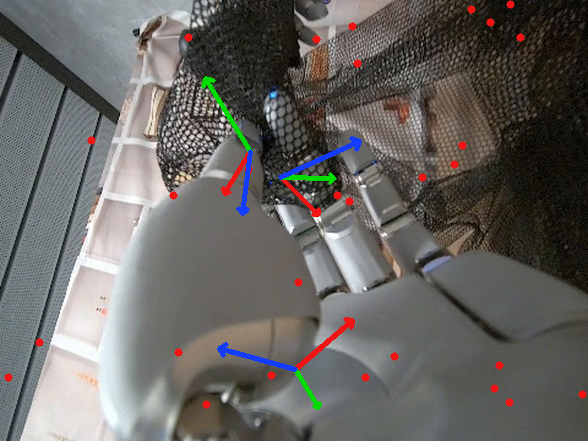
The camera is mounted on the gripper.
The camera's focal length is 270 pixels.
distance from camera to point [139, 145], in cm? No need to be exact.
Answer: approx. 77cm
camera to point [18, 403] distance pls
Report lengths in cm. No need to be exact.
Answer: approx. 110cm
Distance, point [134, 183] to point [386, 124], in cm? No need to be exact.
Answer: approx. 66cm
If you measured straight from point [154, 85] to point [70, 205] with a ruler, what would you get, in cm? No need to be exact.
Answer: approx. 89cm
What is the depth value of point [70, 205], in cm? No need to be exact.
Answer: approx. 131cm
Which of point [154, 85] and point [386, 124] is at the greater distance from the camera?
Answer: point [154, 85]
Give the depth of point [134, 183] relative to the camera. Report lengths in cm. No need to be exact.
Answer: approx. 73cm
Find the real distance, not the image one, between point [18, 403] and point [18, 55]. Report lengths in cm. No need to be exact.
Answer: approx. 134cm
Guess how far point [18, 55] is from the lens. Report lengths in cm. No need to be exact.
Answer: approx. 112cm
